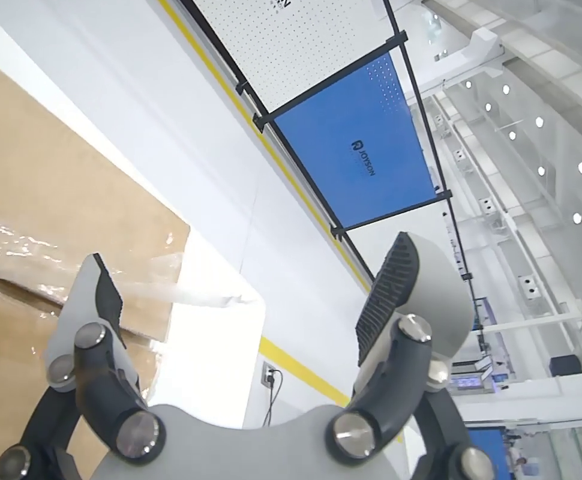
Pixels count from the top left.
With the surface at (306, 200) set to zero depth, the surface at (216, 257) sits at -2.34 meters.
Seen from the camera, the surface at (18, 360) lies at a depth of 0.13 meters.
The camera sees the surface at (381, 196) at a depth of 2.98 meters.
